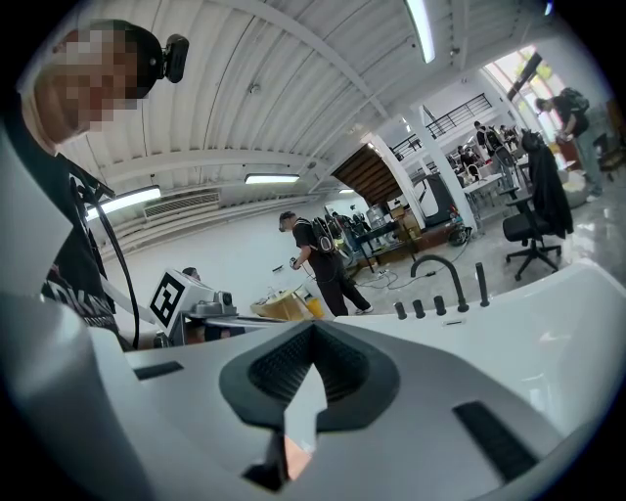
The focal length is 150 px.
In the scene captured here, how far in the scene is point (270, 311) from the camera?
6.916 feet

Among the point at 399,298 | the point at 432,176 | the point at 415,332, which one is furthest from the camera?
the point at 432,176

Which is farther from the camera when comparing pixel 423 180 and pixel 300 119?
pixel 423 180

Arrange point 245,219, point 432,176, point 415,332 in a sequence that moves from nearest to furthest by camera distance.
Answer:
1. point 415,332
2. point 432,176
3. point 245,219

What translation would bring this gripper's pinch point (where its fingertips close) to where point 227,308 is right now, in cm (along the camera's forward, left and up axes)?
(8.1, 11.8, -3.0)

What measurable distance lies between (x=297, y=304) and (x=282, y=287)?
1.14 m

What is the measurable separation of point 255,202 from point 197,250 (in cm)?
162.2

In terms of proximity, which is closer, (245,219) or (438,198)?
(438,198)

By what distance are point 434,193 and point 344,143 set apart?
2142 mm

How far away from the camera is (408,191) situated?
2628mm

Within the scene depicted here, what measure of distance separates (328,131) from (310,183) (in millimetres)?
1636

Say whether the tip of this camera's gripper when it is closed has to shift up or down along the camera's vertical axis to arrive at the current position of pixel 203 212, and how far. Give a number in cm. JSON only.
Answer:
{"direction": "up", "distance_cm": 73.4}

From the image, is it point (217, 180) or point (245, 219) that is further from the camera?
point (245, 219)

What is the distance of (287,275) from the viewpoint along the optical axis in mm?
3432

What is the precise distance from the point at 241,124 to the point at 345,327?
225.7 centimetres

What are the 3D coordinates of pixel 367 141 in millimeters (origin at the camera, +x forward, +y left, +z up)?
(2582, -1117, 2306)

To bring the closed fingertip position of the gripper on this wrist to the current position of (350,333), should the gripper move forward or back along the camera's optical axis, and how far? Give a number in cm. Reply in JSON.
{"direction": "back", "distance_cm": 2.2}

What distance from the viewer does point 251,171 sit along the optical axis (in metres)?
2.34

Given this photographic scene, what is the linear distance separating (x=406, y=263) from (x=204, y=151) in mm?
3596

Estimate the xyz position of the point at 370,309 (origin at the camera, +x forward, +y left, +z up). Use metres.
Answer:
(1.740, -0.714, -0.744)

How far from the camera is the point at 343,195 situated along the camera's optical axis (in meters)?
4.72

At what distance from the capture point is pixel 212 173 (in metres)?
1.88

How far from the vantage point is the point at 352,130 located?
2.43 metres

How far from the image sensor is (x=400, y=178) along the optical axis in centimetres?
261.0

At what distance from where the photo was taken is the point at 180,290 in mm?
143

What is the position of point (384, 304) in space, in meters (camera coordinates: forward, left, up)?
(1.707, -0.897, -0.679)

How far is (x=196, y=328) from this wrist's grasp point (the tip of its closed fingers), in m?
0.15
